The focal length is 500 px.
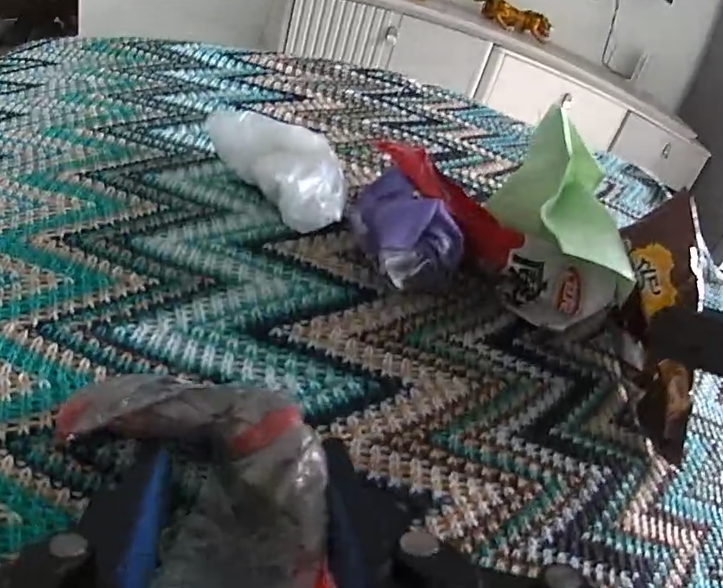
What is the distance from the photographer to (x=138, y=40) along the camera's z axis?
0.987ft

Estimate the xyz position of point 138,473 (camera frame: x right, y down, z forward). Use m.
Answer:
(-0.044, 0.036, 0.087)

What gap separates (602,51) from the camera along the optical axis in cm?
161.9

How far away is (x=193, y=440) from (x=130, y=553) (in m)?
0.045

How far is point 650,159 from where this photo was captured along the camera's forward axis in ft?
5.437

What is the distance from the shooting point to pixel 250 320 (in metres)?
0.159

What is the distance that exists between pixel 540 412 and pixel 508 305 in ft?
0.157

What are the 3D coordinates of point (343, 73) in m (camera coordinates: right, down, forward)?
(-0.006, -0.160, 0.336)

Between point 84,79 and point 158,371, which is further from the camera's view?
point 84,79

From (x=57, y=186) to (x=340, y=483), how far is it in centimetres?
17.1

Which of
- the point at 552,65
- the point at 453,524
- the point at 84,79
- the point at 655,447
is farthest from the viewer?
the point at 552,65

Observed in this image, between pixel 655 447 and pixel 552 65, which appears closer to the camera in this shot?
pixel 655 447

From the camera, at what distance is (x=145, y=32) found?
131.3 cm

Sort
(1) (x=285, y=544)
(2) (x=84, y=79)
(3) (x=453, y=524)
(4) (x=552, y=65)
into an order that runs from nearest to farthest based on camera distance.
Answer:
(1) (x=285, y=544)
(3) (x=453, y=524)
(2) (x=84, y=79)
(4) (x=552, y=65)

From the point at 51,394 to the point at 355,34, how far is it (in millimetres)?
1304

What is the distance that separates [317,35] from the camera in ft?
3.882

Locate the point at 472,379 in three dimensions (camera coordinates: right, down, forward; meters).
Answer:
(0.040, 0.029, 0.171)

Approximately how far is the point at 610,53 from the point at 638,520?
79.85 inches

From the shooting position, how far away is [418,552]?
7.4 centimetres

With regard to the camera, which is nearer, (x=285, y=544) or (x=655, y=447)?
(x=285, y=544)

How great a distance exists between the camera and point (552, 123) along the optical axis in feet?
0.585

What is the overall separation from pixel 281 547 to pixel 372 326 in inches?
3.75

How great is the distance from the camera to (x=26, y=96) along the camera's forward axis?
22.4cm
